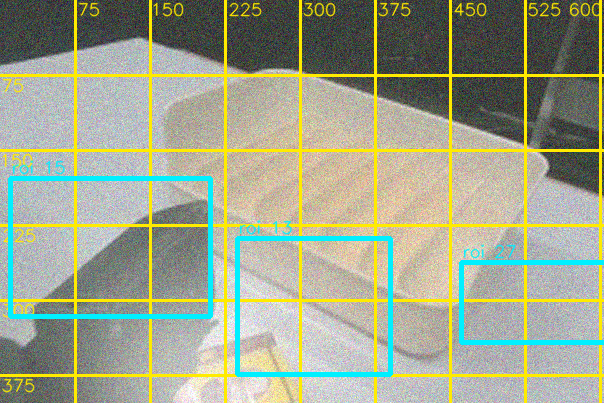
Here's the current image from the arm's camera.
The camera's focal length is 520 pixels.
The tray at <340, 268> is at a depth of 28.9 centimeters.
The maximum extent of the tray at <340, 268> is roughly 24.6 centimeters.
